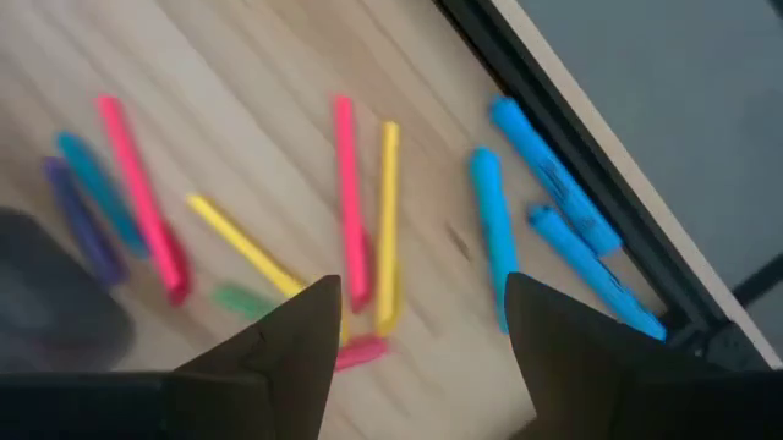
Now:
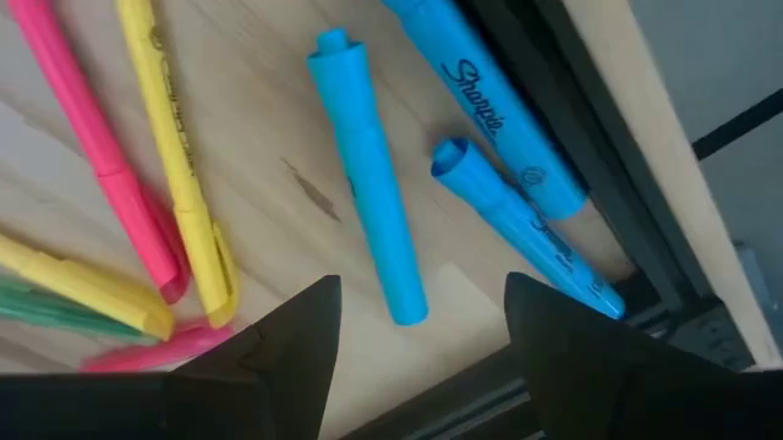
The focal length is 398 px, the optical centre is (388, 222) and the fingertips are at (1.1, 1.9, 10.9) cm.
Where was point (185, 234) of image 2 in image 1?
[380, 269]
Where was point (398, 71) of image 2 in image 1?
[511, 171]
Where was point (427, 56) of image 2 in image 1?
[528, 161]
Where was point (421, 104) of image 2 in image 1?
[523, 189]
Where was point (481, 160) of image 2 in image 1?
[557, 217]
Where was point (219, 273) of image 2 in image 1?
[393, 294]
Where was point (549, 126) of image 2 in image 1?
[593, 194]
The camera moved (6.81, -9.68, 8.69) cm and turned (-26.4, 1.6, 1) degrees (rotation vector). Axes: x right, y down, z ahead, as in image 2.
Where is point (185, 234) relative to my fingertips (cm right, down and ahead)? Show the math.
Same point in image 1: (380, 269)
Lens distortion: small
Corrected for the turn = (380, 269) rotated by (26.4, -1.6, -1) degrees = (367, 80)
Shift in x = 367 - 185 = 182 px
Pixels from centre = 367 - 388 = -21 px
Depth = (focal length * move right - pixels from centre * move ahead) / shift = (398 * 6.81 - (-21) * 8.69) / 182 = (2710.38 - (-182.49)) / 182 = 2892.87 / 182 = 15.9 cm
Right of the camera = (x - centre x) * depth / focal length = (185 - 388) * 15.9 / 398 = -8.1 cm
Down from the camera = (y - centre y) * depth / focal length = (234 - 222) * 15.9 / 398 = 0.5 cm
From the fingertips = (right, down, depth) - fingertips = (-8.1, 0.5, 15.9) - (1.1, 1.9, 10.9) = (-9.2, -1.4, 5.0) cm
Is that point where the fingertips would close? no
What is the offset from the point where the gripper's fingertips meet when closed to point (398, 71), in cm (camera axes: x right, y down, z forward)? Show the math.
Same point in image 1: (511, 171)
Lens distortion: small
Corrected for the turn = (511, 171) rotated by (26.4, -1.6, -1) degrees = (518, -45)
Shift in x = 518 - 398 = 120 px
Pixels from centre = 518 - 388 = 130 px
Depth = (focal length * move right - pixels from centre * move ahead) / shift = (398 * 6.81 - 130 * 8.69) / 120 = (2710.38 - 1129.7) / 120 = 1580.68 / 120 = 13.2 cm
Right of the camera = (x - centre x) * depth / focal length = (398 - 388) * 13.2 / 398 = 0.3 cm
Down from the camera = (y - centre y) * depth / focal length = (71 - 222) * 13.2 / 398 = -5.0 cm
From the fingertips = (right, down, depth) - fingertips = (0.3, -5.0, 13.2) - (1.1, 1.9, 10.9) = (-0.8, -6.9, 2.3) cm
Is that point where the fingertips would close? no
